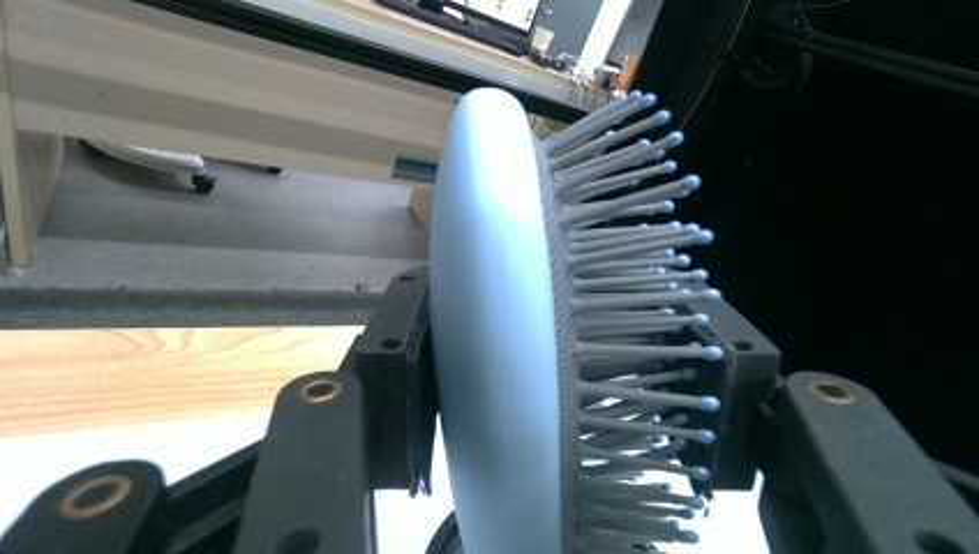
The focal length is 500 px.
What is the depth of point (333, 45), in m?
0.848
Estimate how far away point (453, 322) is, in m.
0.077
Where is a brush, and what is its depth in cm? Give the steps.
Location: (617, 365)
Edges: (432, 322), (707, 322)
Span in the image = 707 - 432 = 275 px
Actual span ~ 4.7 cm
Distance from the camera = focal length * actual span / span in the image = 500 * 4.7 / 275 = 8.5 cm
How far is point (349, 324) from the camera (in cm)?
136.9
